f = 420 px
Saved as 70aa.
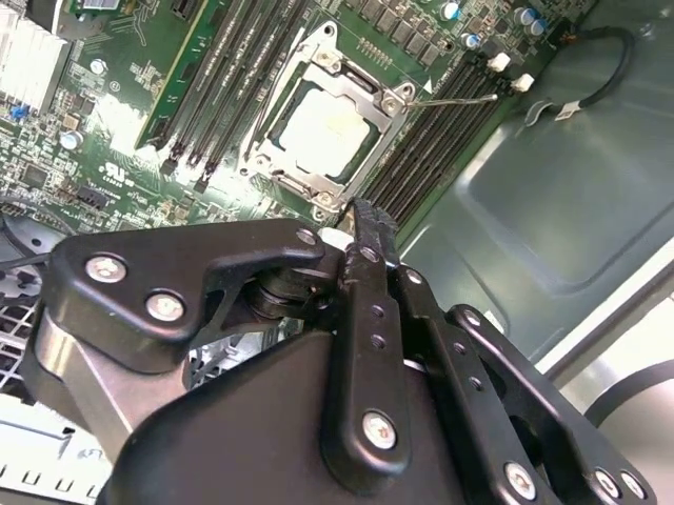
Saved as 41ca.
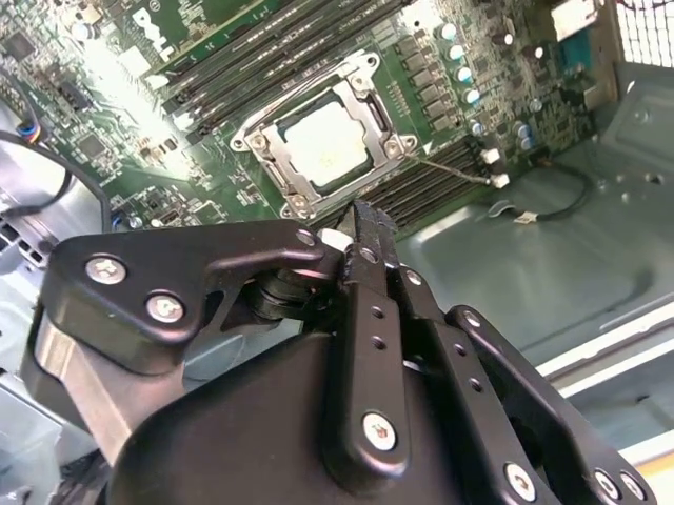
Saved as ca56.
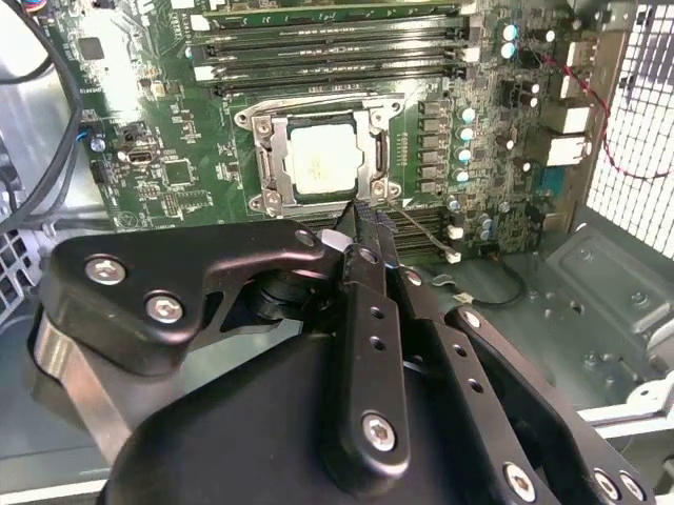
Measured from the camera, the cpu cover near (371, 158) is 265 millimeters away.
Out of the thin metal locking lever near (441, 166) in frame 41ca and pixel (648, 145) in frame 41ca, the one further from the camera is the thin metal locking lever near (441, 166) in frame 41ca.
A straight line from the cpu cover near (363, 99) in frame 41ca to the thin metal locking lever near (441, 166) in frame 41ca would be 70 millimeters long.
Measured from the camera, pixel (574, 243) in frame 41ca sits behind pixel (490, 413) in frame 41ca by 151 millimeters.
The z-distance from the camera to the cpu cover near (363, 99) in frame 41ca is 252 millimeters.
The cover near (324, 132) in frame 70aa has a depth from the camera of 244 millimeters.
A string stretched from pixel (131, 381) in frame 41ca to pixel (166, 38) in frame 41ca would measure 217 millimeters.
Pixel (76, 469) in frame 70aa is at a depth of 253 millimeters.
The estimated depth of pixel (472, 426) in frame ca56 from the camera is 71 millimeters.
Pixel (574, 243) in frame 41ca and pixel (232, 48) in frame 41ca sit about 216 millimeters from each other.
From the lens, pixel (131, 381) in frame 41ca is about 67 millimeters away.
